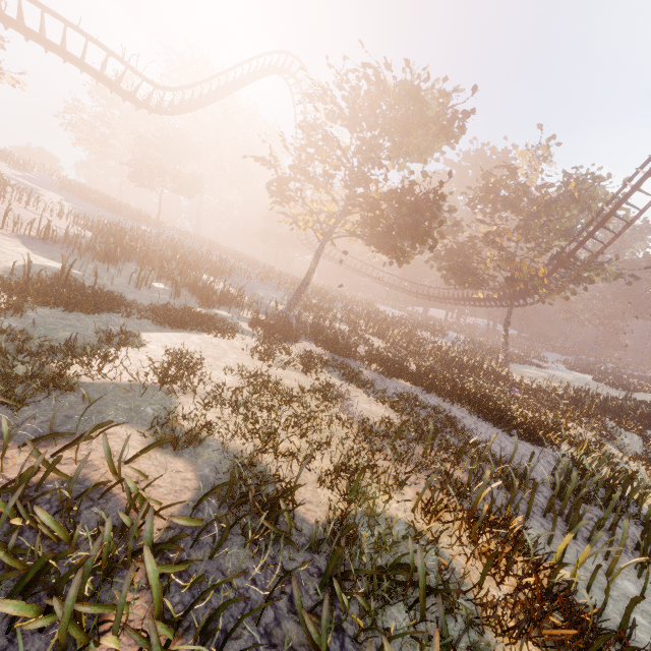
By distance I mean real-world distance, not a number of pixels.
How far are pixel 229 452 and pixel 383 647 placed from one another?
3.74 meters

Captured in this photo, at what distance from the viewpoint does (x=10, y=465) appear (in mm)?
4160

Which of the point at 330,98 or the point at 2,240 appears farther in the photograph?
the point at 330,98

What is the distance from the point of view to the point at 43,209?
61.7 ft

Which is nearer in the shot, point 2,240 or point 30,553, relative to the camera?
point 30,553

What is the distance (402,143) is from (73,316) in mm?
17121

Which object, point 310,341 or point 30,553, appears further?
point 310,341

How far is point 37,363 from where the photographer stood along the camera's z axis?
21.6ft

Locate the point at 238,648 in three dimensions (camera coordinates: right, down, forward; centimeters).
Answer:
(-80, 299, 301)

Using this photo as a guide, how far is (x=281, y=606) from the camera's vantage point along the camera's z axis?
351cm

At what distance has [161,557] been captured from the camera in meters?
3.62

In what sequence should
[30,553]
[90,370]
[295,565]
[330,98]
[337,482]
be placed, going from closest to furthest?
[30,553] → [295,565] → [337,482] → [90,370] → [330,98]

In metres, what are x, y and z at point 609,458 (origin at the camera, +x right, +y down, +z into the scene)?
(12.66, 5.91, 14.50)

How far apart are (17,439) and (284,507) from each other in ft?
12.7

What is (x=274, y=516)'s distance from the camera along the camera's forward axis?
4355mm

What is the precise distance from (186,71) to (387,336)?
166ft

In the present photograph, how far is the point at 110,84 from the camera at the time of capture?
1894cm

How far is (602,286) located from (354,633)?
100 m

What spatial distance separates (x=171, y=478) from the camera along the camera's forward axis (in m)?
4.83

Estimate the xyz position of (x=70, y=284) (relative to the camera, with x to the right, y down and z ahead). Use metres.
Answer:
(-8.82, -1.43, 11.27)

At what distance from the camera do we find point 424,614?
3.77 m

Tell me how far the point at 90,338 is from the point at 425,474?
29.5 feet

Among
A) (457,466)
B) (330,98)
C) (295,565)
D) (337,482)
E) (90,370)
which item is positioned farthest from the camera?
(330,98)
